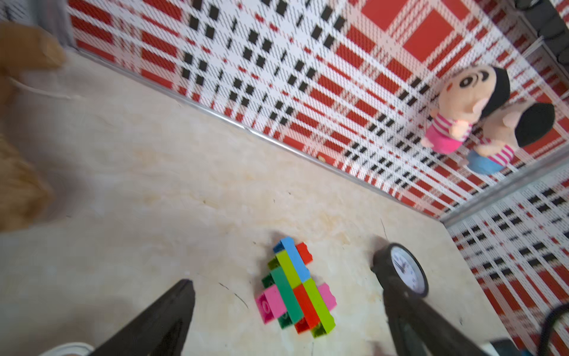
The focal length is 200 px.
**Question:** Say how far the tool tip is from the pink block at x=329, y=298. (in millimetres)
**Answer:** I'd put it at 234 mm.

